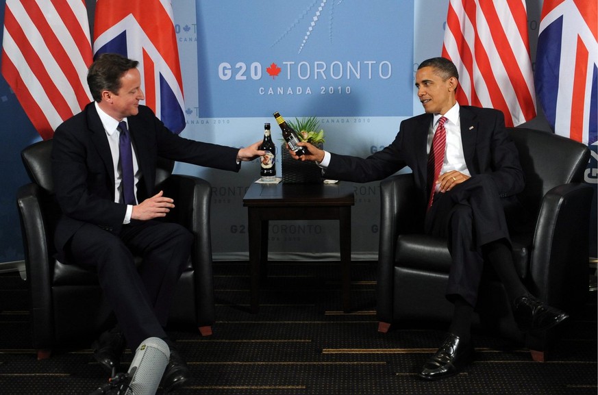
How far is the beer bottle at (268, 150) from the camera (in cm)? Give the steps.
Opposite edges: (267, 122), (268, 177)
True size ≈ 29.0 cm
Size in the image = √((268 - 267)² + (177 - 122)²) = 55 px
Focal length ≈ 710 px
Depth = focal length · true size / size in the image = 710 · 29.0 / 55 = 374.4 cm
